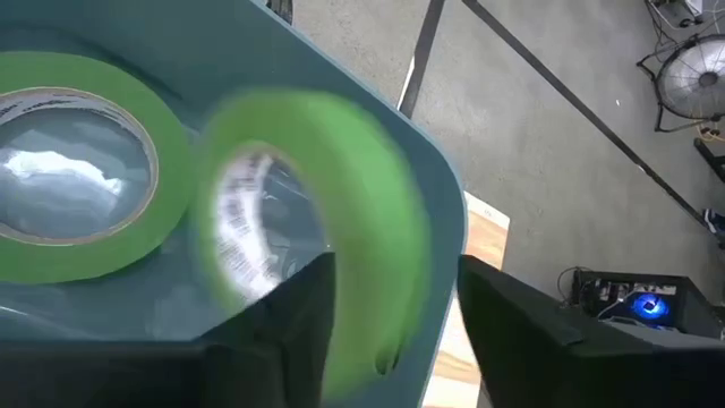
To be in line with the green tape roll @ column 69, row 81, the fingertips should slide 16.9cm to the left.
Projected onto the approach axis, the distance from the fingertips to the green tape roll @ column 69, row 81 comes to 11.0cm.
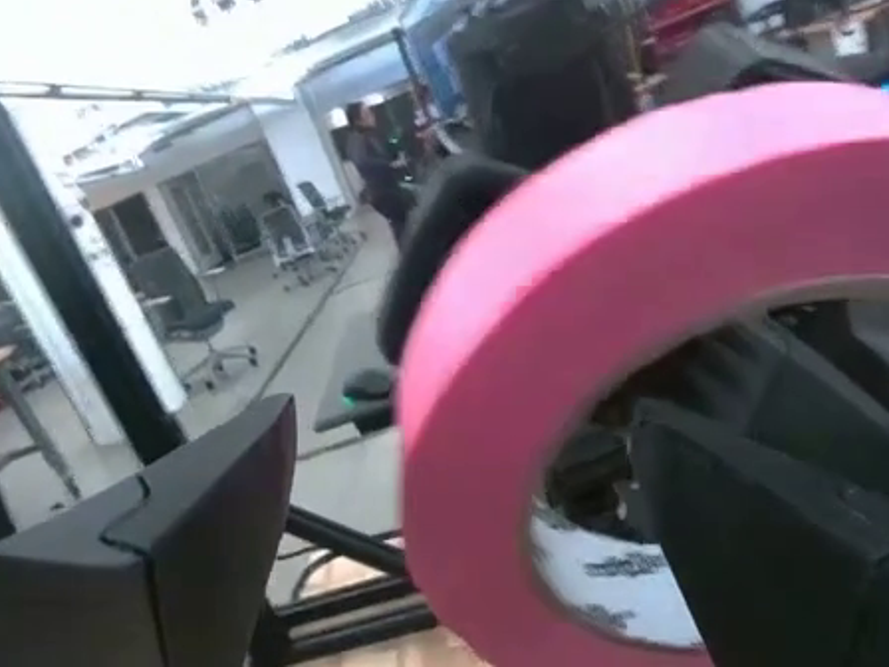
To be in line with the pink-red tape roll @ column 768, row 189, the fingertips should slide 3.0cm to the right.
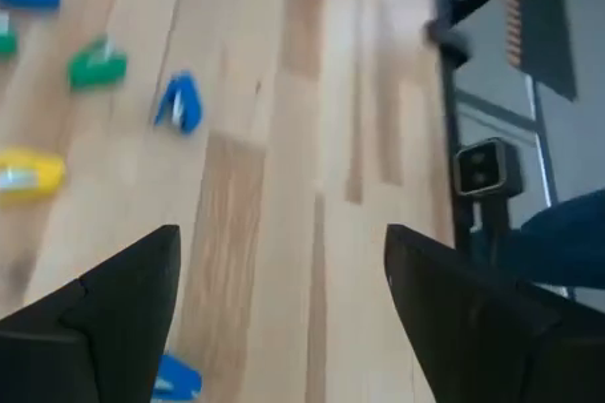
To be in line with the blue stapler @ column 180, row 101, the fingertips should slide 5.6cm to the left.
